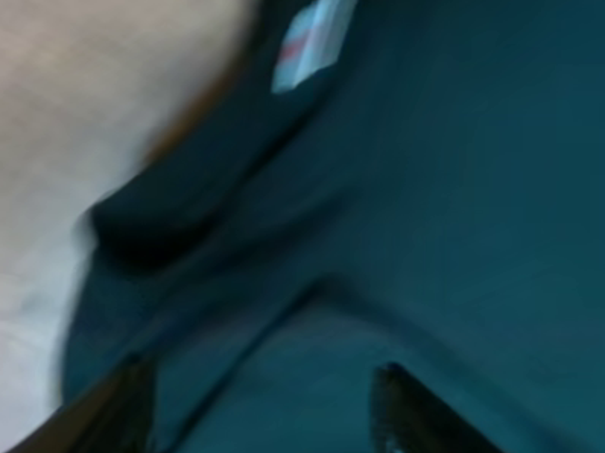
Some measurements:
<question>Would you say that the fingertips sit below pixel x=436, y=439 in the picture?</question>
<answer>No.</answer>
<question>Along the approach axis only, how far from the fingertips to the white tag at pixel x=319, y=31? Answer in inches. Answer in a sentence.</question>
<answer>For the fingertips to be even with the white tag at pixel x=319, y=31, the arm must advance 4.0 in.</answer>
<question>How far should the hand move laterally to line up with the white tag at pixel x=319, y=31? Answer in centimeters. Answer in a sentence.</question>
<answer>Lining my fingers up with the white tag at pixel x=319, y=31 takes a sideways move of 1.8 cm to the right.</answer>
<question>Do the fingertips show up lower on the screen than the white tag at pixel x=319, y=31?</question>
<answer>Yes.</answer>
